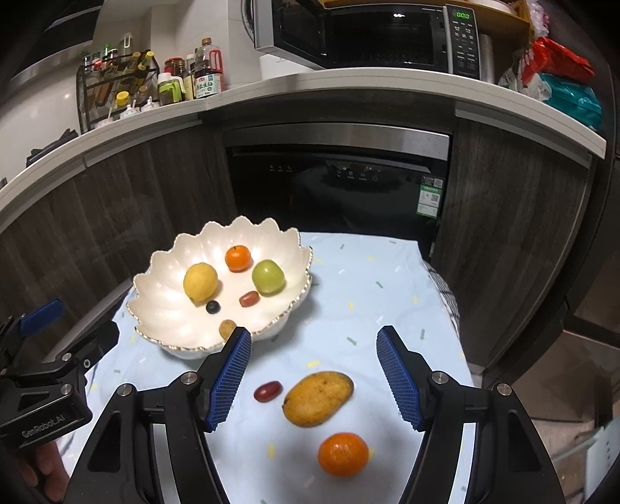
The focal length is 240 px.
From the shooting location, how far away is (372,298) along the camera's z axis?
0.34 meters

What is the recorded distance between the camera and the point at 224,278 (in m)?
0.39

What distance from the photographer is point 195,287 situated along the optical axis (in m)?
0.32

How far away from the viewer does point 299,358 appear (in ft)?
0.89

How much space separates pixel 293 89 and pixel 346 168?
20.9cm

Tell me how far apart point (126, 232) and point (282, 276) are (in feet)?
1.48

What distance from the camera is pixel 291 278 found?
1.156ft

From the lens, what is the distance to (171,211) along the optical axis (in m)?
0.56

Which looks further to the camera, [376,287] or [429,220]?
[429,220]

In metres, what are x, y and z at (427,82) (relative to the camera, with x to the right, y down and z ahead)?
(0.189, -0.303, 0.272)

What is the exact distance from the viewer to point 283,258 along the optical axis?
386 mm

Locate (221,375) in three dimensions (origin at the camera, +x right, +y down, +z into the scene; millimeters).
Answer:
(-34, 41, 78)

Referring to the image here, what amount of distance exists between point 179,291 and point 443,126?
1.794 ft

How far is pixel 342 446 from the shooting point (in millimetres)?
160

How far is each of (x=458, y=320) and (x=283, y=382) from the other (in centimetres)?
25.7

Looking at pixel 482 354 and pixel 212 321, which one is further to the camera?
pixel 482 354

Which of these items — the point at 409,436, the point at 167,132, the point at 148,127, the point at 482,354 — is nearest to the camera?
the point at 409,436

